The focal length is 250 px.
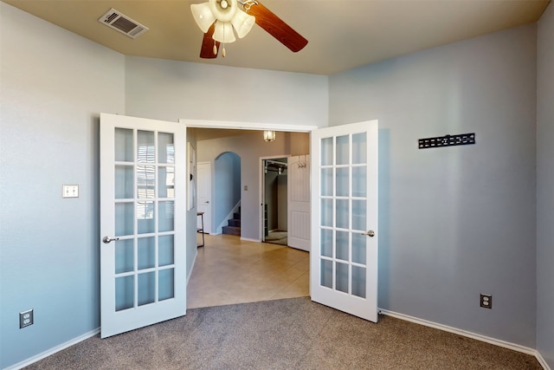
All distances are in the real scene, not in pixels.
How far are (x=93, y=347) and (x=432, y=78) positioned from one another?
392 cm

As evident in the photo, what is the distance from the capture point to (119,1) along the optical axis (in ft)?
5.95

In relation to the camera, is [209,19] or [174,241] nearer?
[209,19]

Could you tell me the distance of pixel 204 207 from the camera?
23.2ft

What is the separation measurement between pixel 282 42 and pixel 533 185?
2.30 meters

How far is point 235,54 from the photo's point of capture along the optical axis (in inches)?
99.3

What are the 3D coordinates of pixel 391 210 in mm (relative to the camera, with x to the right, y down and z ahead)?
(1215, 275, 2623)

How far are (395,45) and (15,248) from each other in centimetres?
362

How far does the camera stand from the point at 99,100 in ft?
7.71

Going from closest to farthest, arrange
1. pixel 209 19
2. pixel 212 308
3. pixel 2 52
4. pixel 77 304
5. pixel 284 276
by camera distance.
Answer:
1. pixel 209 19
2. pixel 2 52
3. pixel 77 304
4. pixel 212 308
5. pixel 284 276

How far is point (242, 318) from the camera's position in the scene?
8.39 feet

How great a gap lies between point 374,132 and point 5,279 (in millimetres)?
3273

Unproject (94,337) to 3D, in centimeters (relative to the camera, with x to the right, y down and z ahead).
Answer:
(-164, 137, 223)

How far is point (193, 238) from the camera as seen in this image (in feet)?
14.9

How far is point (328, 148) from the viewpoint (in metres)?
2.89

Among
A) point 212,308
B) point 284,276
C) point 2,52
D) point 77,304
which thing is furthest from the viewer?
point 284,276

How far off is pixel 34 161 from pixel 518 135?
3.95m

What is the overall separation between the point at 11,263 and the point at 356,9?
10.5 feet

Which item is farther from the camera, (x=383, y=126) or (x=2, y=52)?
(x=383, y=126)

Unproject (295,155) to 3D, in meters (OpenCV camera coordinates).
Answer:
(0.42, -0.66, 5.59)

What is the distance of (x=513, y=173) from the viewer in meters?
2.09

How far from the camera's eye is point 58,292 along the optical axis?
208cm

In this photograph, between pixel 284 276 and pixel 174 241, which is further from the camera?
pixel 284 276
